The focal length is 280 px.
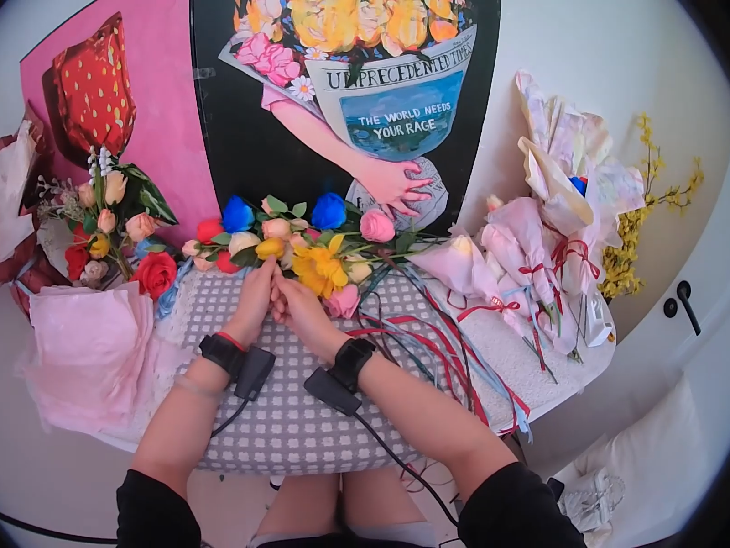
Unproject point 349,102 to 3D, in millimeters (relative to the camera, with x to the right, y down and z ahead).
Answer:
(-18, -250, 355)

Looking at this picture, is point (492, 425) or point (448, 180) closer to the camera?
point (492, 425)

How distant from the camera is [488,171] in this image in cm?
49.0

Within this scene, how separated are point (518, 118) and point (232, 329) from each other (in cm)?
59.9

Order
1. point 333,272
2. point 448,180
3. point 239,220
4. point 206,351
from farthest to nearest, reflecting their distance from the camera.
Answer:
1. point 448,180
2. point 239,220
3. point 333,272
4. point 206,351

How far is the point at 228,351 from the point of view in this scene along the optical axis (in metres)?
0.306

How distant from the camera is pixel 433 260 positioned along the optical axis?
470 millimetres

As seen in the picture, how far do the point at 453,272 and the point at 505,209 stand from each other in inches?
6.29

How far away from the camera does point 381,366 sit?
0.306 m

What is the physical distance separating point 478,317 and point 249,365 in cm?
36.5

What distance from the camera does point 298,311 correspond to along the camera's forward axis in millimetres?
342

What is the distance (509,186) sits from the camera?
530 millimetres

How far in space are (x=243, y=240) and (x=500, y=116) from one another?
1.641 ft

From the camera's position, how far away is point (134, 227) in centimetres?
30.4

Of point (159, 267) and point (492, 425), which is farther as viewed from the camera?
point (159, 267)

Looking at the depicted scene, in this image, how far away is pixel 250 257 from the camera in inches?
17.05

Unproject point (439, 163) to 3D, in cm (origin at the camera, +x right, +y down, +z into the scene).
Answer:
(13.5, -19.5, 46.0)

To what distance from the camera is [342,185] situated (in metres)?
0.462

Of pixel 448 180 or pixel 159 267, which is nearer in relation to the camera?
pixel 159 267

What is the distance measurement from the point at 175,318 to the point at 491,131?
64.2cm

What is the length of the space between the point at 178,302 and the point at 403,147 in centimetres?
46.0

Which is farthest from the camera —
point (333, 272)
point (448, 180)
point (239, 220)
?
point (448, 180)

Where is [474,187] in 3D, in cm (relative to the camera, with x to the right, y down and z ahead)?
(22.1, -16.9, 51.0)
